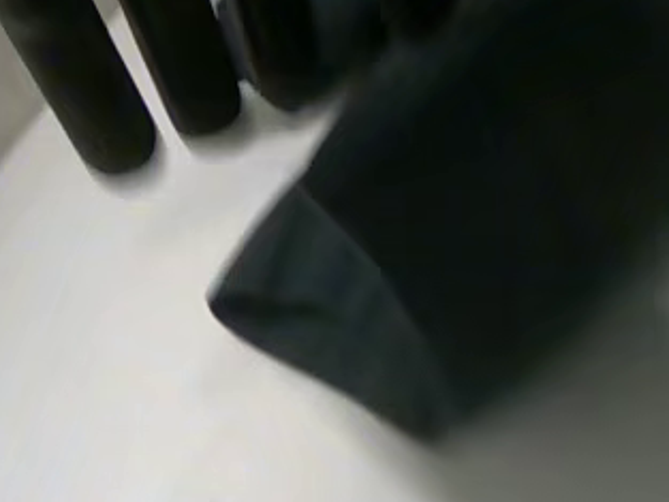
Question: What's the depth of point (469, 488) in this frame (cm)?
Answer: 22.5 cm

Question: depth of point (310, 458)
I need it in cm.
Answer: 27.3 cm

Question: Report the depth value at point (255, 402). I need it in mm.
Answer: 311 mm

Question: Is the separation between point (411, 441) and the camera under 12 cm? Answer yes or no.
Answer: No

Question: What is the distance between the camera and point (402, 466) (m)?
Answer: 0.245 m

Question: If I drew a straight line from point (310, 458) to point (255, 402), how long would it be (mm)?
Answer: 45 mm

